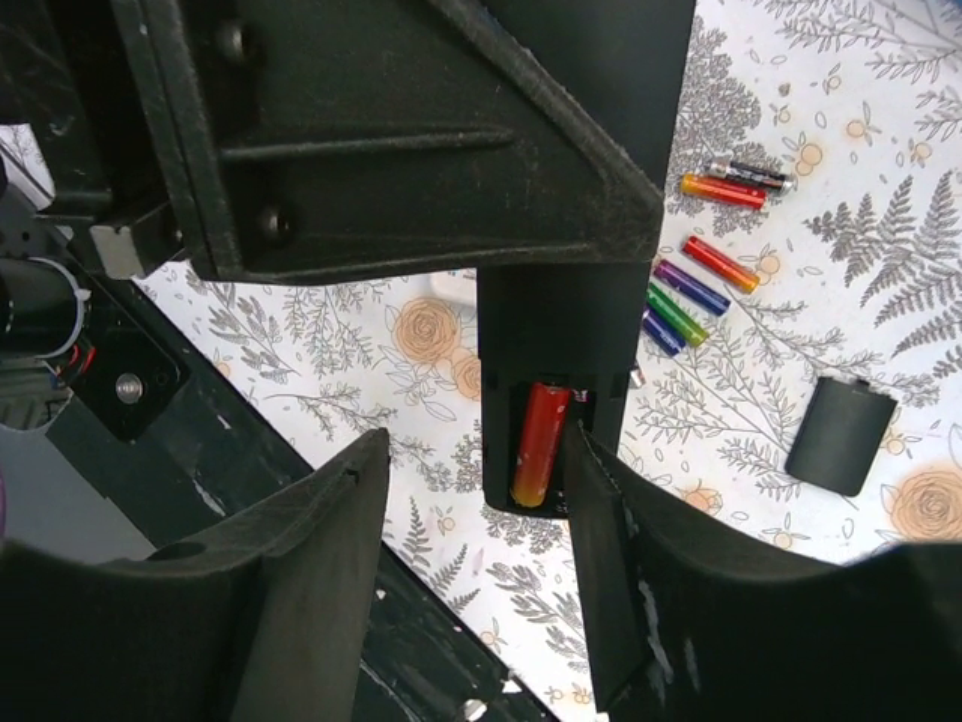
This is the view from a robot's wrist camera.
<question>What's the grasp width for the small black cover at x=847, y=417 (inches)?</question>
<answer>Roughly 1.5 in.</answer>
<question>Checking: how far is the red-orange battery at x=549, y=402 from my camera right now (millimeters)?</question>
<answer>Roughly 148 mm.</answer>
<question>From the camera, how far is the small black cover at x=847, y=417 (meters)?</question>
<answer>Roughly 0.305 m.</answer>
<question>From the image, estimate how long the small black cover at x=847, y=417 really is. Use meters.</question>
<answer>Roughly 0.059 m.</answer>
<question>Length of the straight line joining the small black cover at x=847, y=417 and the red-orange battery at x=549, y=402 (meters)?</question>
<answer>Roughly 0.234 m.</answer>
